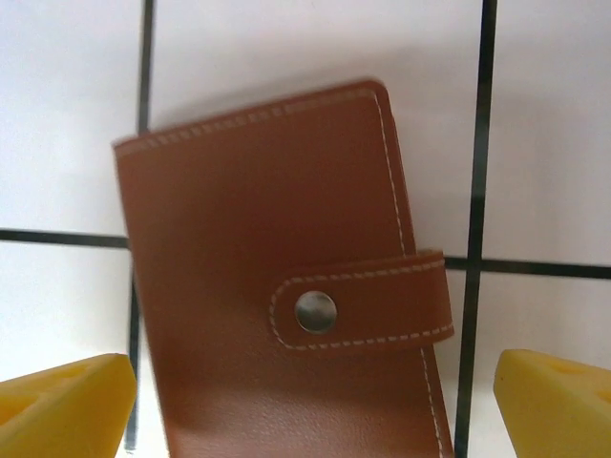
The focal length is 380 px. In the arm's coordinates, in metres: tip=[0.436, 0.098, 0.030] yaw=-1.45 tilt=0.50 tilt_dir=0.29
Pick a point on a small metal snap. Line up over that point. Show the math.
Small metal snap: pixel (315, 307)
Where the gripper would land: (313, 370)
Error right in the picture ≈ 0.001 m
Error up in the picture ≈ 0.016 m
Picture right, in the arm's axes = (cos(yaw), sin(yaw)) = (cos(-1.45), sin(-1.45)) = (0.121, -0.993)
Picture up, in the arm's axes = (-sin(yaw), cos(yaw)) = (0.993, 0.121)
Move = error right × picture right + error up × picture up = 0.001 × (0.121, -0.993) + 0.016 × (0.993, 0.121) = (0.016, 0.001) m
Goal = tip + move = (0.436, 0.098) + (0.016, 0.001) = (0.452, 0.099) m
Distance to move = √(0.016² + 0.001²) = 0.016 m
Lined up to begin with (within 0.02 m)? 0.016 < 0.02, so yes
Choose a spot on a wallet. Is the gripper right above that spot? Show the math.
Wallet: pixel (296, 307)
Where the gripper would land: (313, 370)
Error right in the picture ≈ -0.004 m
Error up in the picture ≈ 0.017 m
Picture right, in the arm's axes = (cos(yaw), sin(yaw)) = (cos(-1.45), sin(-1.45)) = (0.121, -0.993)
Picture up, in the arm's axes = (-sin(yaw), cos(yaw)) = (0.993, 0.121)
Move = error right × picture right + error up × picture up = -0.004 × (0.121, -0.993) + 0.017 × (0.993, 0.121) = (0.016, 0.006) m
Goal = tip + move = (0.436, 0.098) + (0.016, 0.006) = (0.452, 0.104) m
Distance to move = √(0.016² + 0.006²) = 0.017 m
Lined up (within 0.02 m)? 0.017 < 0.02, so yes
